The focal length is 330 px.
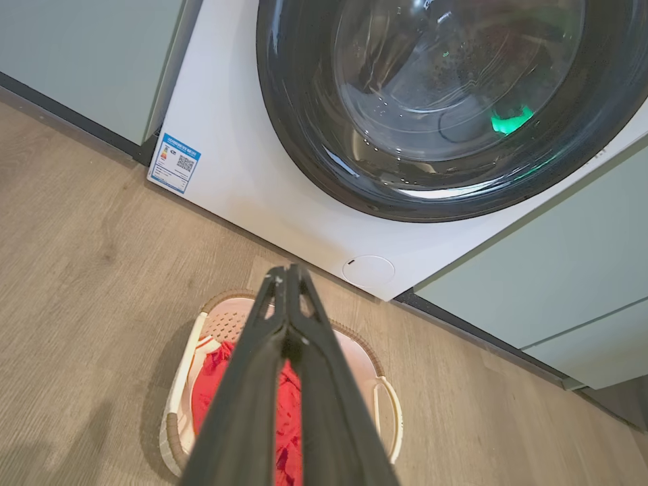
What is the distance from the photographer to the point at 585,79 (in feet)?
1.410

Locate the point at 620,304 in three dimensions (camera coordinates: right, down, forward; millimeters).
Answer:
(702, 146, 822)

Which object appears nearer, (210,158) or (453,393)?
(210,158)

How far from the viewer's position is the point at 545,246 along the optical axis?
2.249 ft

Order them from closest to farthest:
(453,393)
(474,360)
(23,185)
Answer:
(23,185)
(453,393)
(474,360)

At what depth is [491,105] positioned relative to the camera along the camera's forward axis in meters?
0.491

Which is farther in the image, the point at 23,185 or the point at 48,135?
the point at 48,135

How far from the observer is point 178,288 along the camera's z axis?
1.850 feet

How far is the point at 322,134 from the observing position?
0.499 meters

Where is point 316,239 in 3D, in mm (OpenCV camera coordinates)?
(-17, -8, 695)

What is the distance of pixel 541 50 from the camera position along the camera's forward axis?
432 millimetres

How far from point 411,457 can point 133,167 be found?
0.805 metres

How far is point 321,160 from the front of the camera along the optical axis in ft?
1.703

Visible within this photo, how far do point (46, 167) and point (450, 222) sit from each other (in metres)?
0.742

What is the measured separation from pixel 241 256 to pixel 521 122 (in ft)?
1.755

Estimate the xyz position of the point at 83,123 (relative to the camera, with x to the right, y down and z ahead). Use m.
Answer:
(-0.440, -0.220, 0.561)

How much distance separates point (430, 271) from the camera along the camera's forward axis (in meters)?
0.738

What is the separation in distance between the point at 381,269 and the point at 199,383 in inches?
17.54

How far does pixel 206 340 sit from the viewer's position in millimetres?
469

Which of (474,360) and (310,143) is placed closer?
(310,143)

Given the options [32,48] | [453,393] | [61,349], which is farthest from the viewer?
[453,393]

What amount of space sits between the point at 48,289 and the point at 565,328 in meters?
1.140

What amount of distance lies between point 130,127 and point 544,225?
777 millimetres
